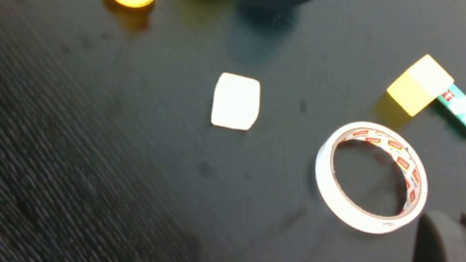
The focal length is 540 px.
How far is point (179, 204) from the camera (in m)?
0.417
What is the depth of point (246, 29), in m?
0.526
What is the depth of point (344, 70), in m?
0.535
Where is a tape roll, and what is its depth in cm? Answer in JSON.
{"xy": [376, 134], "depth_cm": 47.9}
